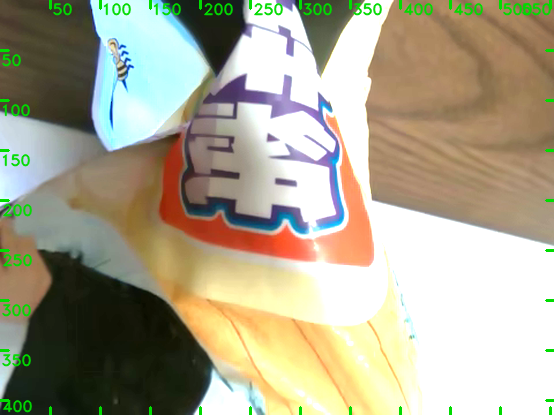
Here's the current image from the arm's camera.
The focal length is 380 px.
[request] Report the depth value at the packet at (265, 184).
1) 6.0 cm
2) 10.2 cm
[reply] 1
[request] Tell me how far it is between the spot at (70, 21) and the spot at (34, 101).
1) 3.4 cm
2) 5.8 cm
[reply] 2
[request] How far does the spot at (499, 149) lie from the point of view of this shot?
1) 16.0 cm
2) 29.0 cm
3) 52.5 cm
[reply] 2
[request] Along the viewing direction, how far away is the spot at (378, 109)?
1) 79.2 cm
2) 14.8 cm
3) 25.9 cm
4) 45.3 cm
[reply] 3
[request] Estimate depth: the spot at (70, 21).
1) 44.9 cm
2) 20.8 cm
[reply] 2
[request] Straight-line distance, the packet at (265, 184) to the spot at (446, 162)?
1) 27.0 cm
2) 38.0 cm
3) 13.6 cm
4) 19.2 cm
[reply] 1
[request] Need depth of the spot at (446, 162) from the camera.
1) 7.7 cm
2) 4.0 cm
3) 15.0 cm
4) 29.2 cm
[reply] 4
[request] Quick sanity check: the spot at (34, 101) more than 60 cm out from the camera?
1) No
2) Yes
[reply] 1
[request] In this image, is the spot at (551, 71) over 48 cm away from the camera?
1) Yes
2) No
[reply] 2
